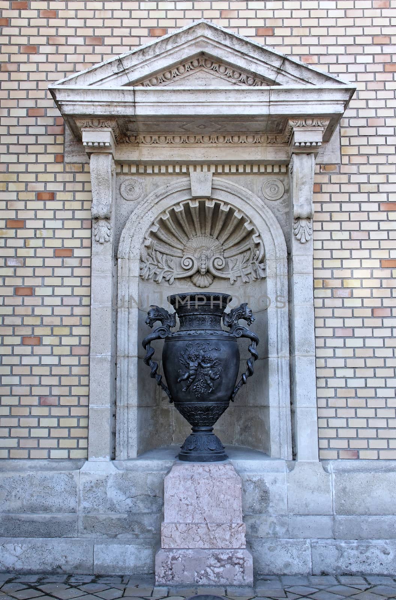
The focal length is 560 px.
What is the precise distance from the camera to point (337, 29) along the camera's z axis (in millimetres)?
5301

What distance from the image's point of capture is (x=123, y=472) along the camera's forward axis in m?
4.70

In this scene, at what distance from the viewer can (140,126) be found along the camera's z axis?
5.00 meters

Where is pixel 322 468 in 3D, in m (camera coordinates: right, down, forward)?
(1.04, 1.41, 4.71)

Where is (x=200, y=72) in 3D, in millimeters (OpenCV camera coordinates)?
(25, -2036, 5035)

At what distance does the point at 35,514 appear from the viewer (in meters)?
4.66

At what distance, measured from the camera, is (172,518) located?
170 inches

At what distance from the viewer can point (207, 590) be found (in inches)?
160

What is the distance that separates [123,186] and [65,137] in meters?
0.69

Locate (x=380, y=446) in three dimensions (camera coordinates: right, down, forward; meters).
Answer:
(1.56, 1.26, 4.83)

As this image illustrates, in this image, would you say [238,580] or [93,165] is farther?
[93,165]

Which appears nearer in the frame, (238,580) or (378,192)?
(238,580)

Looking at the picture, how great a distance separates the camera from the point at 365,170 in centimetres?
518

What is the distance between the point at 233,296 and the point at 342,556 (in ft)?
8.28

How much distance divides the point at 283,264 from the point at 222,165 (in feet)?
3.61

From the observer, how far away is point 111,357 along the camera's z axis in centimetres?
484

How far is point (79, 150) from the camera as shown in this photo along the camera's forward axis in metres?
5.20

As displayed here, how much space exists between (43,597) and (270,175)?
13.0ft

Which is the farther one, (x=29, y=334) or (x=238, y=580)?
(x=29, y=334)

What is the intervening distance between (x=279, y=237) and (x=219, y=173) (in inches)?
33.3

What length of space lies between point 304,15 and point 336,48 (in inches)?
17.1
